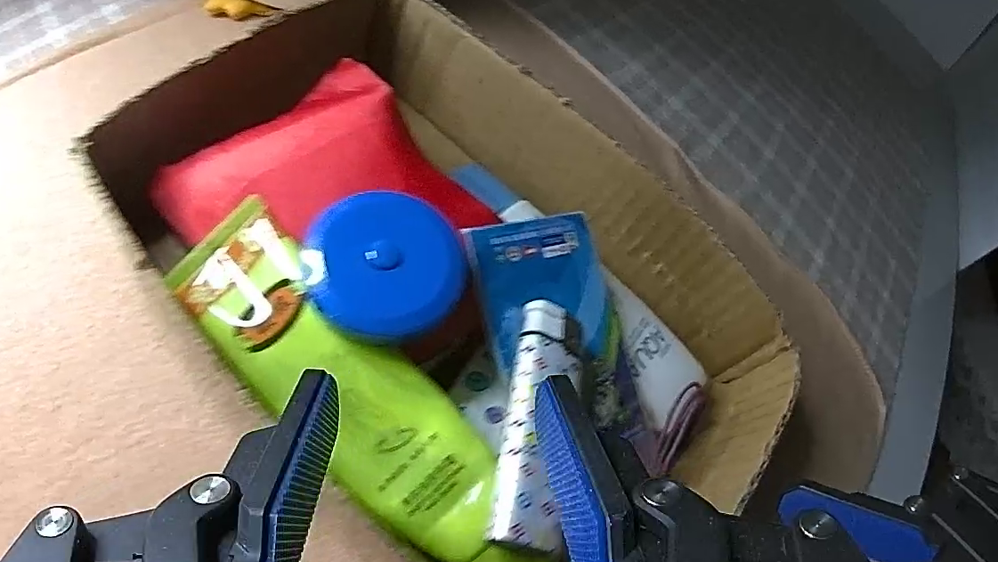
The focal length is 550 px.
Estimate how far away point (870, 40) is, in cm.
64.3
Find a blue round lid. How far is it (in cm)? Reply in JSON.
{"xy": [396, 270], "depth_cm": 16.1}
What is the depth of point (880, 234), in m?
0.365
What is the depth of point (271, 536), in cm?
6.9
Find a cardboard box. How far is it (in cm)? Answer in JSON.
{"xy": [470, 105], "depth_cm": 25.8}
